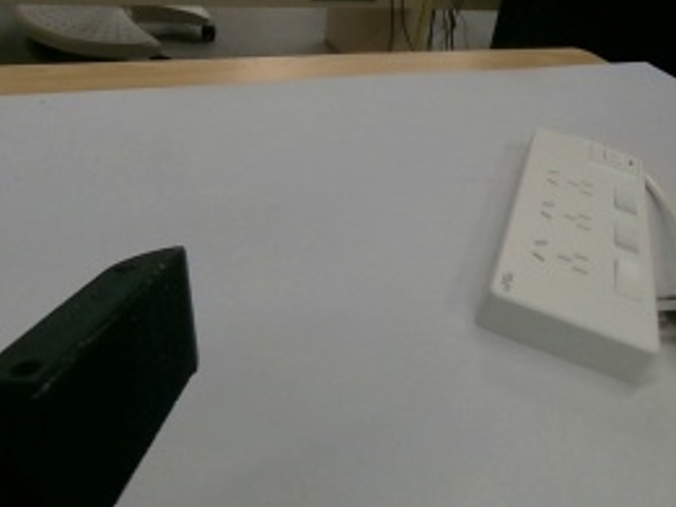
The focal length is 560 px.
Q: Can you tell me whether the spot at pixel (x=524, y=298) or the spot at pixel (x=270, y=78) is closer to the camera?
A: the spot at pixel (x=524, y=298)
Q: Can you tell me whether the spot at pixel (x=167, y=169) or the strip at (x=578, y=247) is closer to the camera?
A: the strip at (x=578, y=247)
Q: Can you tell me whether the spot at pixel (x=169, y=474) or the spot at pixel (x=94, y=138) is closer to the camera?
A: the spot at pixel (x=169, y=474)
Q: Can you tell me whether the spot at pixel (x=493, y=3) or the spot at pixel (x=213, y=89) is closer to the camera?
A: the spot at pixel (x=213, y=89)
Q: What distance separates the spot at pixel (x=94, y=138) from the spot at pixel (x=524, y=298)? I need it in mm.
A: 285 millimeters
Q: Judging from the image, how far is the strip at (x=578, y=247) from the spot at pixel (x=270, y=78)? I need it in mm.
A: 326 millimeters
